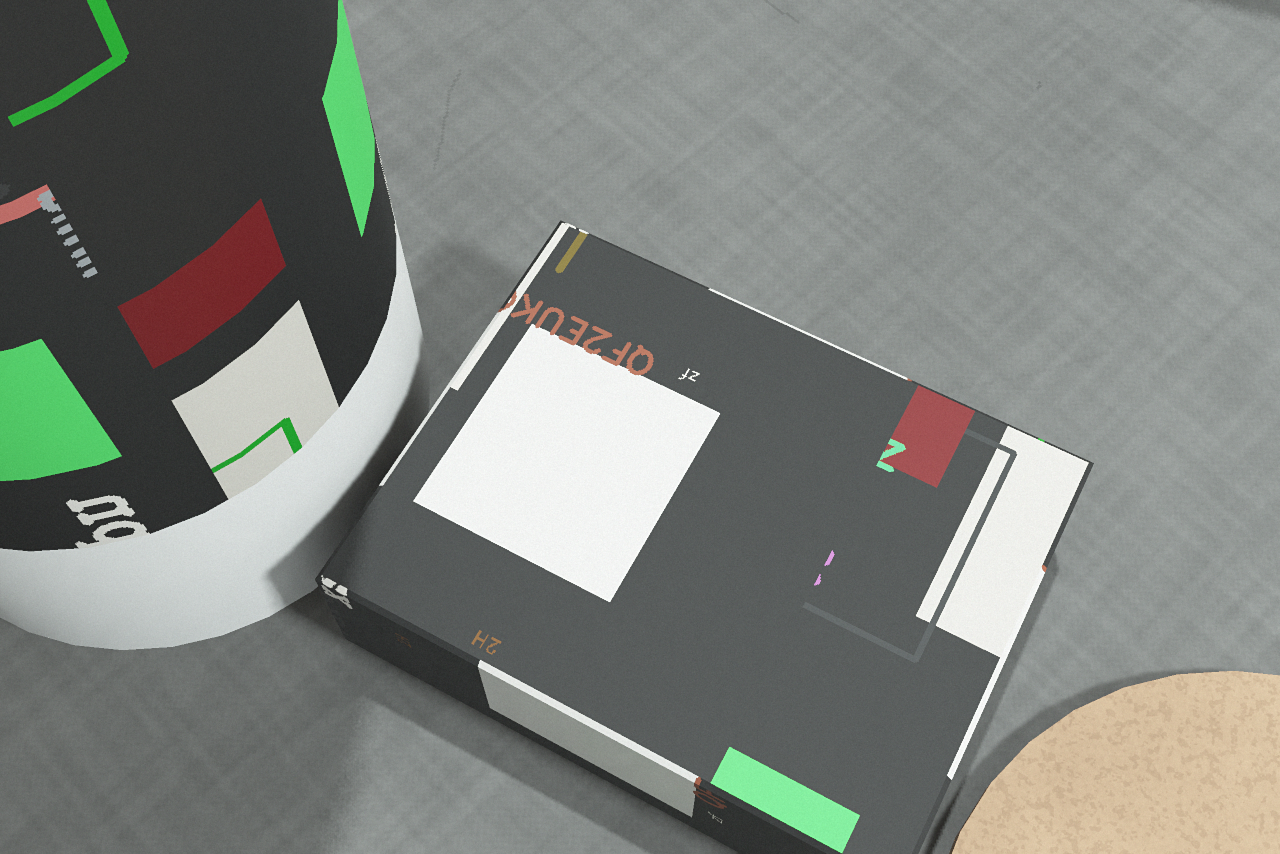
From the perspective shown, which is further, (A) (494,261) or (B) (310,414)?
(A) (494,261)

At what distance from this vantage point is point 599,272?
0.770 feet

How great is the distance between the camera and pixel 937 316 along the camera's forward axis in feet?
0.86

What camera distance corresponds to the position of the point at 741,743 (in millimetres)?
201

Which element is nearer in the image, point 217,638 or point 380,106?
point 217,638

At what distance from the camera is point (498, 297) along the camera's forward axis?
0.26m

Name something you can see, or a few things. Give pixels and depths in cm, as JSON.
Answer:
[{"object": "box", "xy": [707, 556], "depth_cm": 21.3}]

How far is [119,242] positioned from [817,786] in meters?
0.11

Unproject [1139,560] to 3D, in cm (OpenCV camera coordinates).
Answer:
(8.0, 2.1, 24.2)

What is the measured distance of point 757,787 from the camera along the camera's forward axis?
0.20 meters

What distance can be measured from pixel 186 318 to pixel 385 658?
8.0 cm

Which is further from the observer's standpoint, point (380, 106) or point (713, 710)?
point (380, 106)

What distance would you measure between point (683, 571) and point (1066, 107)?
0.13 m

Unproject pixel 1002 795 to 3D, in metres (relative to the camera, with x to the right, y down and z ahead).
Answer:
(0.053, 0.054, 0.221)

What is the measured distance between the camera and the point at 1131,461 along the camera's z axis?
250 millimetres

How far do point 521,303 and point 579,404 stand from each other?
0.02 m

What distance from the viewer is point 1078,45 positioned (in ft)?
0.95

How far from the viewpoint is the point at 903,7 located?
29.4 cm
